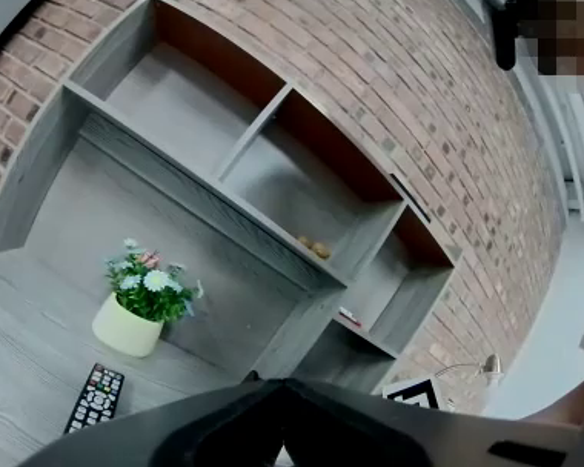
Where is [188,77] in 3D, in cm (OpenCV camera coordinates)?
(-21.1, -33.6, 42.9)

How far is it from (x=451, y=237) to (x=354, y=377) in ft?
1.812

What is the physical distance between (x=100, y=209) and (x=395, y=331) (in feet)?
2.441

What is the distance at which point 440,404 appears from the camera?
154 mm

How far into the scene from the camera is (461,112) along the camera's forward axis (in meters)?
0.700

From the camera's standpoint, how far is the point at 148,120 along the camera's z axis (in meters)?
0.410

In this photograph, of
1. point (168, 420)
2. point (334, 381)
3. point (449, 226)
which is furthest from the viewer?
point (449, 226)

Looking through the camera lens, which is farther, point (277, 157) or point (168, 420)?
point (277, 157)

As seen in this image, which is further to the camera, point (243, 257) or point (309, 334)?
point (243, 257)

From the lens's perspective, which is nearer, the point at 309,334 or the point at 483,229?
the point at 309,334

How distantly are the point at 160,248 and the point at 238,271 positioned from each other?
0.565 ft

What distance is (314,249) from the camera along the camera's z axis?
1.469 feet

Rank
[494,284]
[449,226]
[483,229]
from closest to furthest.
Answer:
[449,226] < [483,229] < [494,284]

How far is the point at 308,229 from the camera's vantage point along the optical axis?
53.3cm

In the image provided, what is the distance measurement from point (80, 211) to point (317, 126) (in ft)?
1.633

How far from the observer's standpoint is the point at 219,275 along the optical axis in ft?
1.567

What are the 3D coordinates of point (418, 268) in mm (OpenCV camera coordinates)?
(366, 91, 620)

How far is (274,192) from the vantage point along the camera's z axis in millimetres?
505

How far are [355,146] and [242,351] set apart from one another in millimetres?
508

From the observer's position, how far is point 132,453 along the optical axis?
0.107 feet

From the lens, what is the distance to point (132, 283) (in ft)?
1.036

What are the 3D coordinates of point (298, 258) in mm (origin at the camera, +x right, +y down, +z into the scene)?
(15, 56, 509)

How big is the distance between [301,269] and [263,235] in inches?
4.63
